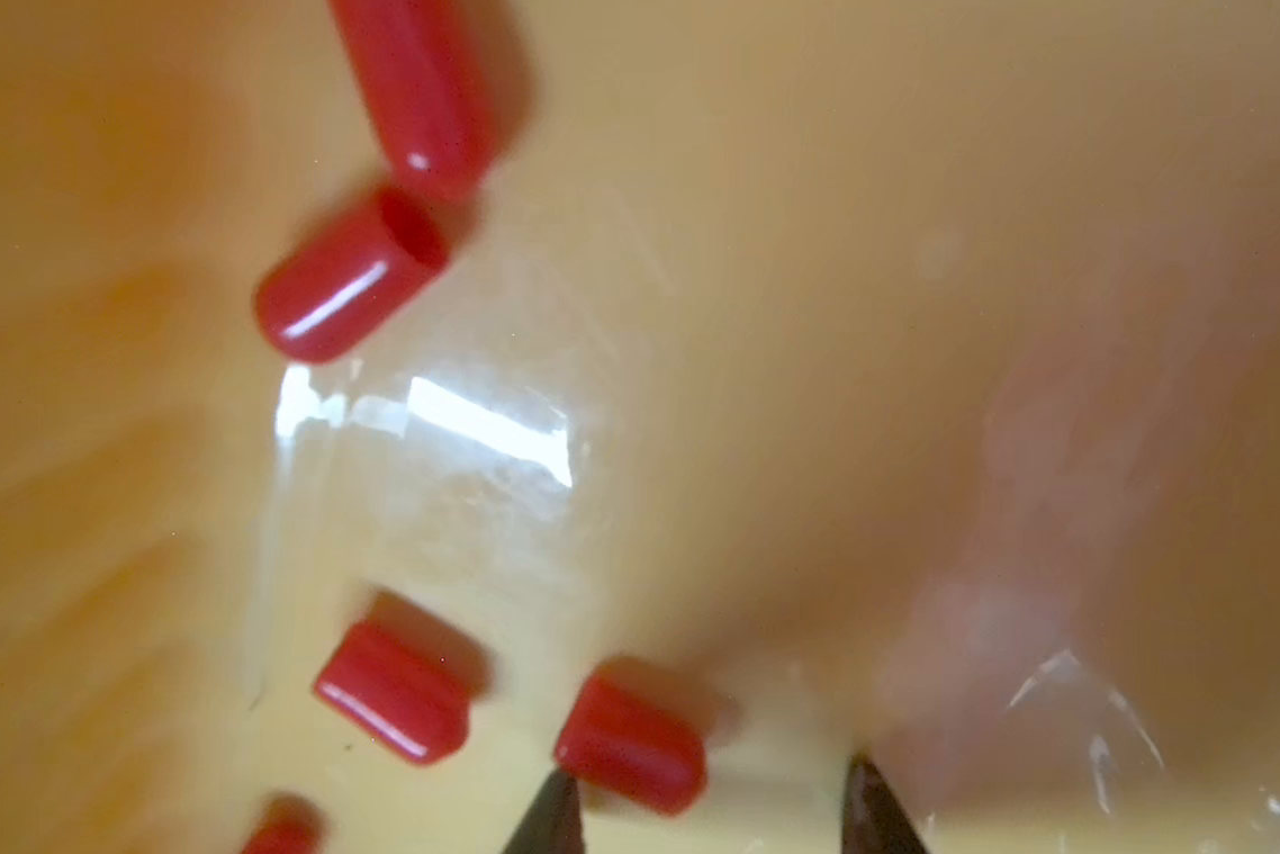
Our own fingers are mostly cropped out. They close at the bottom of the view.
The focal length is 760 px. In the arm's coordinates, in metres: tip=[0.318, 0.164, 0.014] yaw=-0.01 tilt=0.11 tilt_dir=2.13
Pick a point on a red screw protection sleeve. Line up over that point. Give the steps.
Red screw protection sleeve: pixel (632, 748)
Where the gripper would land: (713, 787)
Offset right in the picture ≈ -0.009 m
Offset up in the picture ≈ 0.011 m
Picture right, in the arm's axes = (cos(yaw), sin(yaw)) = (cos(-0.01), sin(-0.01)) = (1.000, -0.010)
Picture up, in the arm's axes = (-sin(yaw), cos(yaw)) = (0.010, 1.000)
Move = offset right * picture right + offset up * picture up = -0.009 * (1.000, -0.010) + 0.011 * (0.010, 1.000) = (-0.009, 0.011) m
Goal = tip + move = (0.318, 0.164) + (-0.009, 0.011) = (0.309, 0.175) m
Length of the move = sqrt((-0.009)^2 + 0.011^2) = 0.014 m
Already lined up (within 0.02 m)? 0.014 < 0.02, so yes
